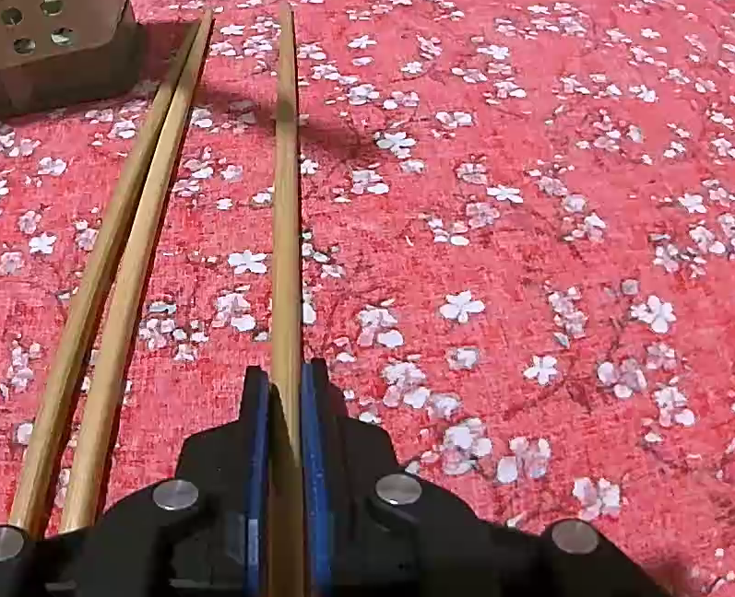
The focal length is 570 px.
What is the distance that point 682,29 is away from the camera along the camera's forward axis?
0.784 feet

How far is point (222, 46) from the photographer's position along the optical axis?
22.0 centimetres

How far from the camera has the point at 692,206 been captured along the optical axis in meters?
0.166

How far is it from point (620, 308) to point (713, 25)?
0.220 m

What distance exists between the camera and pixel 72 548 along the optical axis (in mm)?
66

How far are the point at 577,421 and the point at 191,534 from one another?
93mm

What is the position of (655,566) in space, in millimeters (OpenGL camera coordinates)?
(66, -61, -106)

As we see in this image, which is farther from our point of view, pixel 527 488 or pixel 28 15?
pixel 28 15

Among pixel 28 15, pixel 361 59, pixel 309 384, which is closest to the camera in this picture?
pixel 309 384

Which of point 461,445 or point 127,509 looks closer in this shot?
point 127,509

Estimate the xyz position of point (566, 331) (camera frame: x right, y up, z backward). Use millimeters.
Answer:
(52, -9, -141)

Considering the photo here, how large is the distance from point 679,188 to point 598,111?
4.5cm

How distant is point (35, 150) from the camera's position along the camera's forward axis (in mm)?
184

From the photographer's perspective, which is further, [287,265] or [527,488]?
[287,265]

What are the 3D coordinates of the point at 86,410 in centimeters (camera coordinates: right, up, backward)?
(-6.6, -2.8, -12.3)

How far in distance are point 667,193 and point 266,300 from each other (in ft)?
0.439

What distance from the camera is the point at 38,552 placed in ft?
0.200

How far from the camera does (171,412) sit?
128 mm

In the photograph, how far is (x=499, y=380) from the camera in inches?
5.27

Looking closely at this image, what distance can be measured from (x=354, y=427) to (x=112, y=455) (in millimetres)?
64

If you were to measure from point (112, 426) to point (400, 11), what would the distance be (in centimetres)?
21.1

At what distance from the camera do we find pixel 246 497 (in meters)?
0.077

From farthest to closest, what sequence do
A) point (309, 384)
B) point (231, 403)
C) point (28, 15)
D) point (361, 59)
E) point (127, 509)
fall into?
point (361, 59), point (28, 15), point (231, 403), point (309, 384), point (127, 509)
